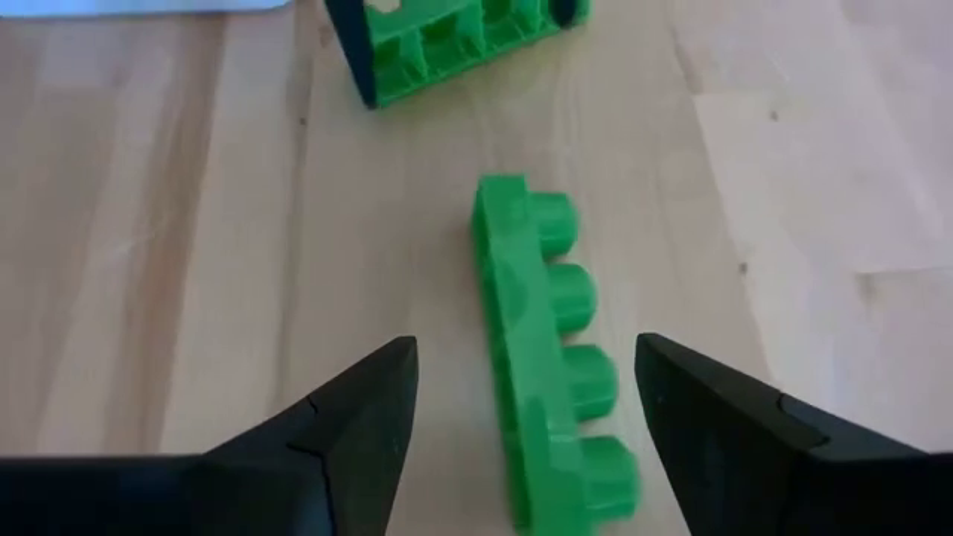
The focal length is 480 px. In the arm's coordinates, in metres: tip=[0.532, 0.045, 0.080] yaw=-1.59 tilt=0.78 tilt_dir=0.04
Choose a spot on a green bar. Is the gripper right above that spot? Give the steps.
Green bar: at (544, 371)
Where the gripper would land: (520, 386)
Offset right in the image ≈ 0.008 m
Offset up in the image ≈ 0.004 m
Image right, in the arm's axes = (cos(yaw), sin(yaw)) = (cos(-1.59), sin(-1.59)) = (-0.019, -1.000)
Image up, in the arm's axes = (-sin(yaw), cos(yaw)) = (1.000, -0.019)
Move = offset right × image right + offset up × image up = 0.008 × (-0.019, -1.000) + 0.004 × (1.000, -0.019) = (0.004, -0.008) m
New position = tip + move = (0.532, 0.045) + (0.004, -0.008) = (0.536, 0.037) m
Distance to move = √(0.004² + (-0.008)²) = 0.009 m
Lined up (within 0.02 m)? 0.009 < 0.02, so yes
